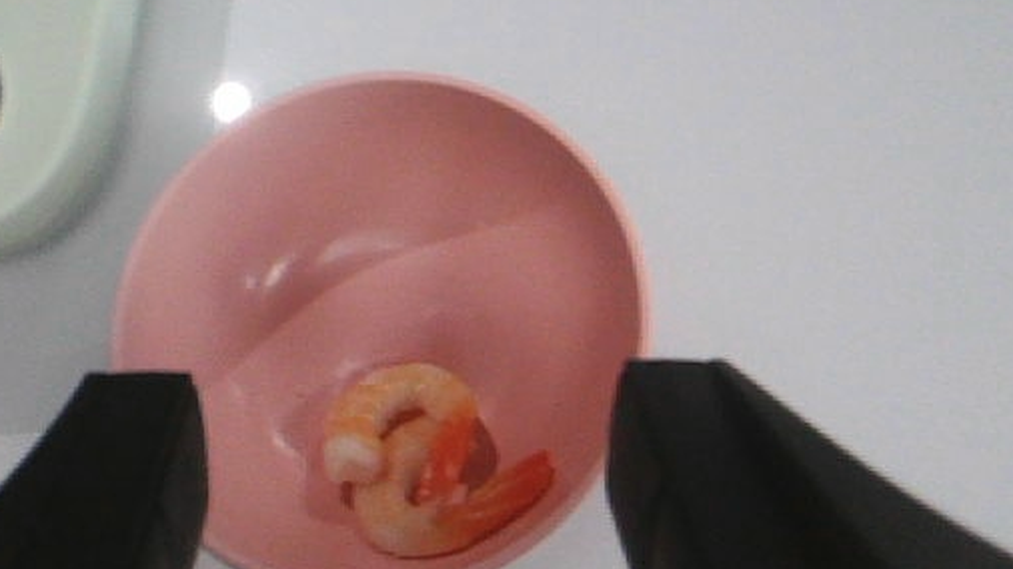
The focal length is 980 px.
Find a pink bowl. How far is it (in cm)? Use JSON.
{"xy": [377, 221], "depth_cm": 29.1}
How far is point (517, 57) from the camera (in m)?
0.336
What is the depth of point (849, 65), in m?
0.324
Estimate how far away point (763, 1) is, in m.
0.338
